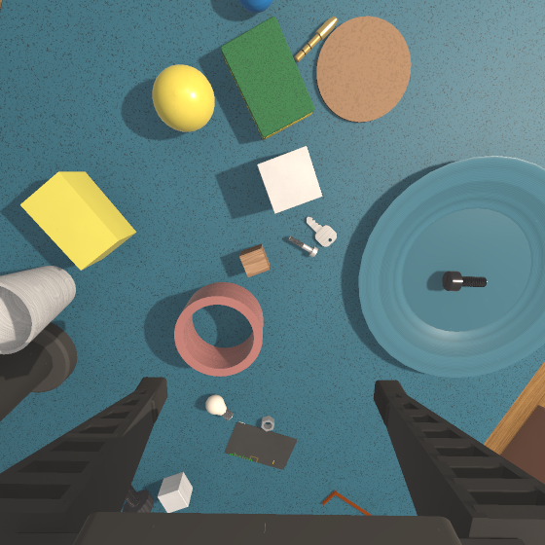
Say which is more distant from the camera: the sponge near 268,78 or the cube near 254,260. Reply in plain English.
Of the sponge near 268,78 and the cube near 254,260, the more remote from the camera is the cube.
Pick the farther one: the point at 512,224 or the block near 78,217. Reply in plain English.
Of the two, the point at 512,224 and the block near 78,217, the farther is the point at 512,224.
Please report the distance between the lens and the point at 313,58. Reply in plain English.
The point at 313,58 has a depth from the camera of 34.8 centimetres.
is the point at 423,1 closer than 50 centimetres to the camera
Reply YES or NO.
YES.
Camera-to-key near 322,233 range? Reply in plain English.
The distance between the lens and the key near 322,233 is 39.3 centimetres.
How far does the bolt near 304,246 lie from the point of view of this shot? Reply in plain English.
From where the picture was taken, the bolt near 304,246 is about 39.2 centimetres away.
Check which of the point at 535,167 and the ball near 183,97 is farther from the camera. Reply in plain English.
Checking the point at 535,167 against the ball near 183,97, the farther from the camera turns out to be the point at 535,167.
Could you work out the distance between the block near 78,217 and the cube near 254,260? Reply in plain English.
The cube near 254,260 lies at a distance from the block near 78,217 of about 17.7 centimetres.
